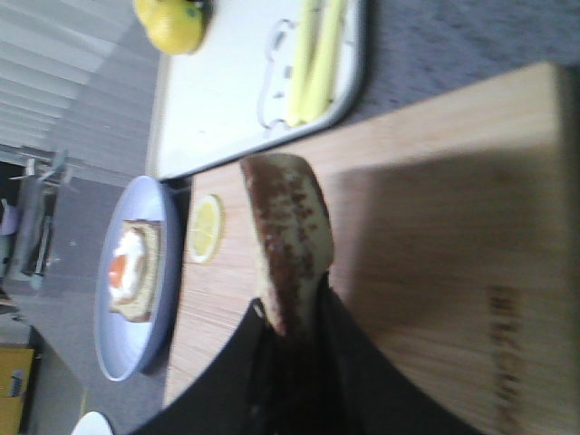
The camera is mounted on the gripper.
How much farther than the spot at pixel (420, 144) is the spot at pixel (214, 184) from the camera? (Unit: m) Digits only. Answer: 0.177
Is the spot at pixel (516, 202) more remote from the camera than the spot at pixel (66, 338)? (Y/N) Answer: N
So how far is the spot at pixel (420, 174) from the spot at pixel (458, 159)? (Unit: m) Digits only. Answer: 0.020
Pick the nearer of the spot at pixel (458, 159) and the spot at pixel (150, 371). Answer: spot at pixel (458, 159)
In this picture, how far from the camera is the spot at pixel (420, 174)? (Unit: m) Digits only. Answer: 0.211
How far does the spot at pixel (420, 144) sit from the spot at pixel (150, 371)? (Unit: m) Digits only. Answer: 0.380
